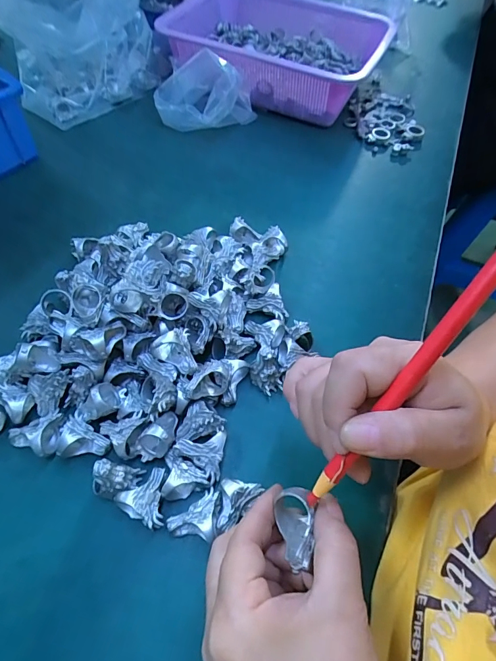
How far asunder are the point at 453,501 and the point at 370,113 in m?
0.511

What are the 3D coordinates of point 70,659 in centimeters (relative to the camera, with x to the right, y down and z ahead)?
(-10.4, 19.3, 22.3)

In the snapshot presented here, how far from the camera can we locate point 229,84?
0.487 metres

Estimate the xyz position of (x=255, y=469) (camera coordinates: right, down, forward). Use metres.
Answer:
(0.006, 0.105, 0.287)

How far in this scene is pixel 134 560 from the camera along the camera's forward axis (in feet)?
0.828

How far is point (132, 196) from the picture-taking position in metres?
0.456

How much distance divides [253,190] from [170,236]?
154 millimetres

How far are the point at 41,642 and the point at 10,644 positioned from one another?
0.018m

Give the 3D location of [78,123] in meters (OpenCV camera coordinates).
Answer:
(-0.235, -0.288, 0.527)

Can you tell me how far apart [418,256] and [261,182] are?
21.0 centimetres

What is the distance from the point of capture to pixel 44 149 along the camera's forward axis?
48.3 centimetres

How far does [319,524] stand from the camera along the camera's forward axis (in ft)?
0.631

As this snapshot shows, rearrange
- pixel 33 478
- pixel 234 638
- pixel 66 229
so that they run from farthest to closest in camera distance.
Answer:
pixel 66 229
pixel 33 478
pixel 234 638

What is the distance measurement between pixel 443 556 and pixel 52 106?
2.107 feet

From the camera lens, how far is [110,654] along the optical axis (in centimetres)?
22.7

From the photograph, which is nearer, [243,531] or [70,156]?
[243,531]

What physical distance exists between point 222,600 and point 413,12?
0.740 m

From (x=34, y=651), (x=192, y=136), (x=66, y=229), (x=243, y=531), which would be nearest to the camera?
(x=243, y=531)

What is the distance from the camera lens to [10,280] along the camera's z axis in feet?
1.261

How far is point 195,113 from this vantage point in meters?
0.503

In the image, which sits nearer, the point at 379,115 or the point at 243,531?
the point at 243,531

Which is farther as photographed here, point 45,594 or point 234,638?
point 45,594

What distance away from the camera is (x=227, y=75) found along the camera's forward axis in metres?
0.486
